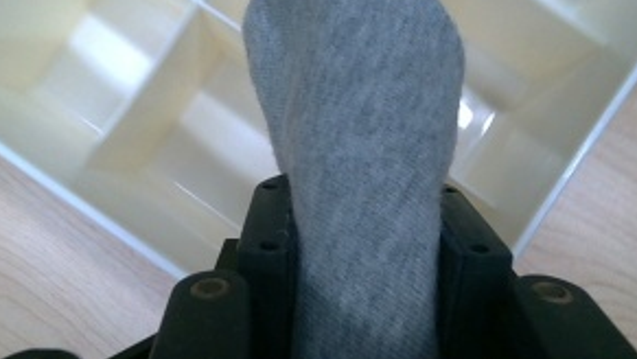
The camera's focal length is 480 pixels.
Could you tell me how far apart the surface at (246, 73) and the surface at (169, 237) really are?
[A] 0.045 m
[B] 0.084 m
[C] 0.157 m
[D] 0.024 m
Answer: B
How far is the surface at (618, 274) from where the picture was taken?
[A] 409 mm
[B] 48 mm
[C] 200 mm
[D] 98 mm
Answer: C
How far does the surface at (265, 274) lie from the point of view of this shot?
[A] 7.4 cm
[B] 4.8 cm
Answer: A
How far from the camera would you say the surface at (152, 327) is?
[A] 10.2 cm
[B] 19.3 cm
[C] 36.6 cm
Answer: B
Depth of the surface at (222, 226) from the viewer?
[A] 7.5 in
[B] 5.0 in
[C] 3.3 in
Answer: A
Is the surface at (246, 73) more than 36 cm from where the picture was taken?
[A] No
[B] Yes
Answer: A
